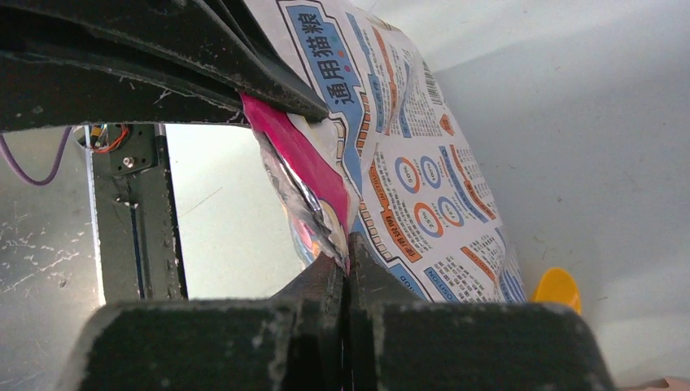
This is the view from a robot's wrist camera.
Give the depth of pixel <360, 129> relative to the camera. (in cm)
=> 17.1 centimetres
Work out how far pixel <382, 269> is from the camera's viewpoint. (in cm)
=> 10.0 centimetres
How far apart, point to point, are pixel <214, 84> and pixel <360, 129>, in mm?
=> 81 millimetres
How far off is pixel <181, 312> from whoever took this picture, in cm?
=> 3.4 centimetres
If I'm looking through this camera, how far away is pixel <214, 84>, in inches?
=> 4.1 inches
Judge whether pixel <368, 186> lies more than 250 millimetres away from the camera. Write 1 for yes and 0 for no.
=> 0
